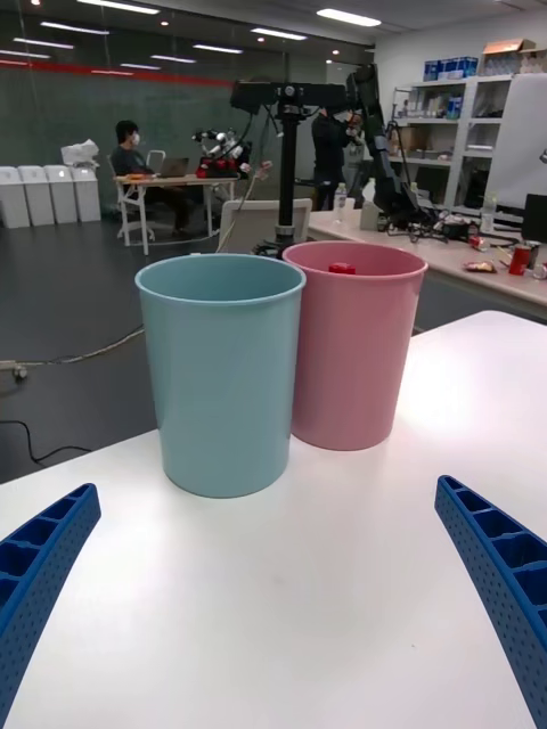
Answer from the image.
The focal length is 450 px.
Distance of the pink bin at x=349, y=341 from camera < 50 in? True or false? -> true
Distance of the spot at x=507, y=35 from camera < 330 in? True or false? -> true
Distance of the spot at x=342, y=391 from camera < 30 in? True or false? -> true
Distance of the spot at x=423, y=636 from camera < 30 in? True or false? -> true
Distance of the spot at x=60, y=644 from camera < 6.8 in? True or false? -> false
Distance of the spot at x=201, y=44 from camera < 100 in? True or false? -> false
